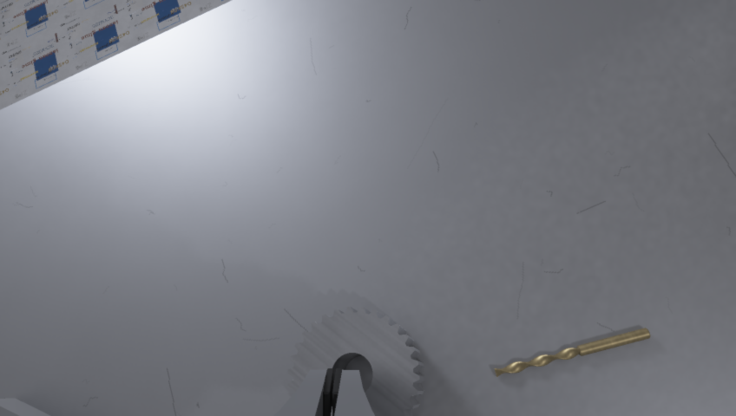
How much does the wrist need to advance for the fingertips to be even with the drill bit, in mm? Reply in plain English.
23 mm more.
What move in the gripper's own frame would carry the fingertips to pixel x=437, y=30, in mm? Reply in plain English.
40 mm to the right, 119 mm up and 90 mm forward to get there.
How far should the hand move laterally to line up with the drill bit, in mm? Reply in plain English.
For the drill bit: 81 mm to the right.
Tell me if pixel x=548, y=87 is further right than the fingers. Return a boolean.
true
What's the sideways correction so the jaws line up with pixel x=330, y=214, in mm? Reply in plain English.
It's 6 mm to the left.
